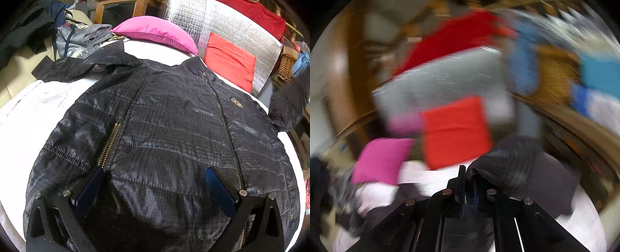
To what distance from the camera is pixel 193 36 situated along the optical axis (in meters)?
0.65

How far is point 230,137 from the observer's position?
0.565 feet

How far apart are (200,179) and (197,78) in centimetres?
30.9

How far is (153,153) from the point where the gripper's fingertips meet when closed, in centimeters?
1.8

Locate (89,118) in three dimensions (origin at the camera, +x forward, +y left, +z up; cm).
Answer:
(12.9, 8.0, 1.7)

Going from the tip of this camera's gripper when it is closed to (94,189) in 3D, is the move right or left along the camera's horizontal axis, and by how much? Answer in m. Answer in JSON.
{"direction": "left", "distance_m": 0.048}

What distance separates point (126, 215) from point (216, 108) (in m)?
0.23

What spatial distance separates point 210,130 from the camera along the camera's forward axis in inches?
6.54

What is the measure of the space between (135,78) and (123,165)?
17.9 cm

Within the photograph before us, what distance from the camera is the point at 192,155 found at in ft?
0.42

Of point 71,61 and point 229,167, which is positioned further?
point 71,61

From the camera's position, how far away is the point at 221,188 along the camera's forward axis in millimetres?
75

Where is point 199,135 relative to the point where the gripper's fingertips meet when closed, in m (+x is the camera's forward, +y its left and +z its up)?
(0.021, -0.061, 0.031)

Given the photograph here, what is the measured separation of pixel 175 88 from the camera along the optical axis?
229 mm

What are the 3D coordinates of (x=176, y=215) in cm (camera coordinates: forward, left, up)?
(8.2, -1.9, -7.0)

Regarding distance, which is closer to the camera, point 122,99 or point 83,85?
point 122,99

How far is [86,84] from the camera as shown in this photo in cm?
22.3

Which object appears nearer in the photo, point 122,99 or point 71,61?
point 122,99

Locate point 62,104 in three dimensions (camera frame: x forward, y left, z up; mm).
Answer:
(168, 170, 52)

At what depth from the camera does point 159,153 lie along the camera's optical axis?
121 mm

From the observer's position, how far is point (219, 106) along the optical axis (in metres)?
0.23

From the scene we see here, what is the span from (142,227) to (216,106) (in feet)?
0.80

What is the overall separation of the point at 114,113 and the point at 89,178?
0.308 feet

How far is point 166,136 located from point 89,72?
0.26 m

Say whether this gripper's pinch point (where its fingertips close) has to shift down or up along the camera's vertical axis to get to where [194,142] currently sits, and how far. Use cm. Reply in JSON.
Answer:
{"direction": "up", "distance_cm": 2.3}

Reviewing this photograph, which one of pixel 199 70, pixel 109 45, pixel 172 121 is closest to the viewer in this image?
pixel 172 121

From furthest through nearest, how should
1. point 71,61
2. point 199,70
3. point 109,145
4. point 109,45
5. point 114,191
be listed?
1. point 199,70
2. point 71,61
3. point 109,45
4. point 109,145
5. point 114,191
